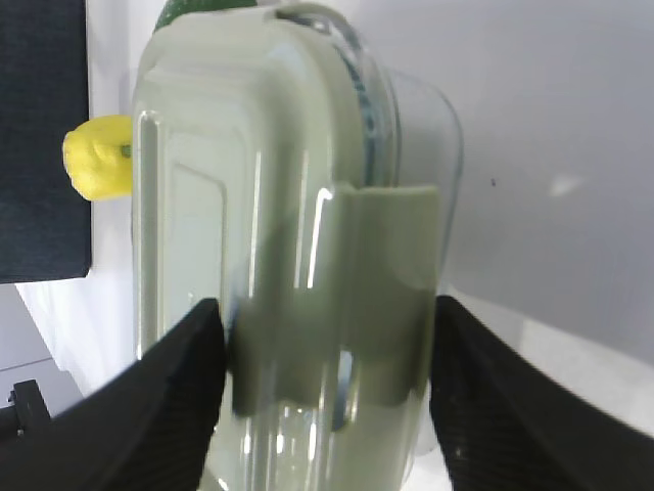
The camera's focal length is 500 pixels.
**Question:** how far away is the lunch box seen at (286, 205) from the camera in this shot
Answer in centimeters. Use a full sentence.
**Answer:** From the viewpoint of this photo, the lunch box seen at (286, 205) is 9.9 centimeters away.

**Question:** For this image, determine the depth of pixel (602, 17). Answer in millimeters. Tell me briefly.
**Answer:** Looking through the camera, pixel (602, 17) is about 104 millimeters away.

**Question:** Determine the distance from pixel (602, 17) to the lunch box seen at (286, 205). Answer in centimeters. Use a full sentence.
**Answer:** The vector from pixel (602, 17) to the lunch box seen at (286, 205) has a length of 7.5 centimeters.

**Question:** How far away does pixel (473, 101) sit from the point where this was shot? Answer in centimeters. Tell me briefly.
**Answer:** The z-distance from the camera to pixel (473, 101) is 12.9 centimeters.

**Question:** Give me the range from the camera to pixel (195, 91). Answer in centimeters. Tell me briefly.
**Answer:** Pixel (195, 91) appears at a camera distance of 11.6 centimeters.

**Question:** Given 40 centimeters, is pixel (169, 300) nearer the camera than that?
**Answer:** Yes

